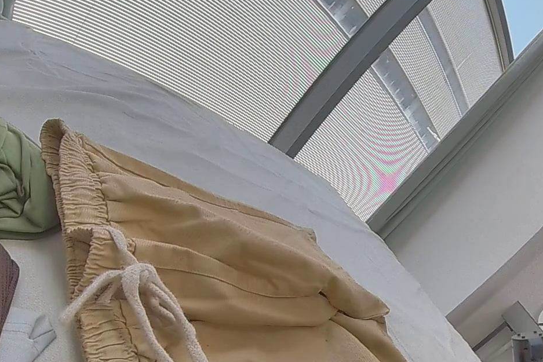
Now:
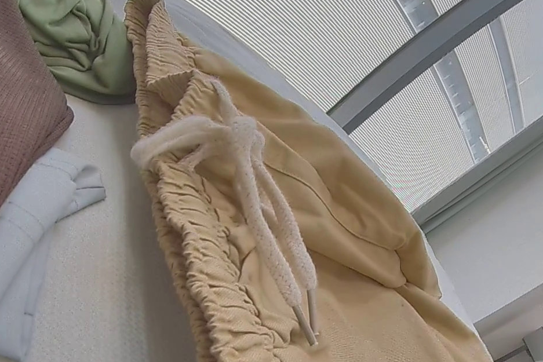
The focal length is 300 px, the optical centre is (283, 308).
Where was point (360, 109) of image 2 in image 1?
[308, 121]
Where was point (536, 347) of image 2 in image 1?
[516, 321]
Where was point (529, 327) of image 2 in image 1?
[506, 303]
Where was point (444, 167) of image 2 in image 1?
[398, 162]
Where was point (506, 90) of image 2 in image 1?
[446, 77]
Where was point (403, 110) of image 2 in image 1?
[347, 116]
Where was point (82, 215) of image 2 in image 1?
[43, 355]
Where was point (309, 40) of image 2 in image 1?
[245, 66]
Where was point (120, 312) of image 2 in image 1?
out of view
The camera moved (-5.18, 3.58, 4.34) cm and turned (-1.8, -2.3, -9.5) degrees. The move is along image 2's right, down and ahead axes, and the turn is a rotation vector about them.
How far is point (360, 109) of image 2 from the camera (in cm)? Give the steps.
Match in image 1: (308, 121)
Lens distortion: too large to triangulate
Estimated depth ~ 123.2 cm
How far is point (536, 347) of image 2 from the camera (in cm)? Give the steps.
Match in image 1: (516, 321)
Lens distortion: too large to triangulate
Estimated depth ~ 176.5 cm
